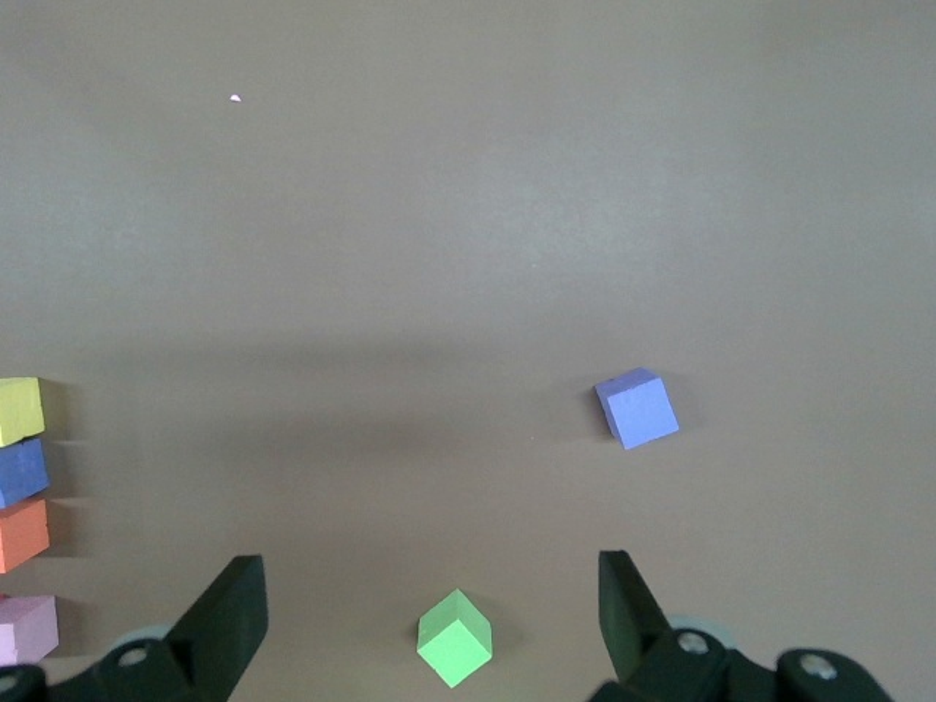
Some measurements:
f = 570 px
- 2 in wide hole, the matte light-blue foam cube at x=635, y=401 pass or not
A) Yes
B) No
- B
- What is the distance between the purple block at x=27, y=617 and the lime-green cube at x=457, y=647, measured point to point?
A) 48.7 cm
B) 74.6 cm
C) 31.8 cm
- A
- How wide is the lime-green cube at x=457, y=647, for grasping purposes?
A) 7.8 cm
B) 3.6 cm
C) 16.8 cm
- A
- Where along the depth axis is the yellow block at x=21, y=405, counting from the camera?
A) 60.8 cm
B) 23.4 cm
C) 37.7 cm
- A
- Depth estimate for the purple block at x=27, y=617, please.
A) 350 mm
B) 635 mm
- B
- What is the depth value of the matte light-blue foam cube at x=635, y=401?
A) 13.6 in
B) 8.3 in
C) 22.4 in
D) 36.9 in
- C
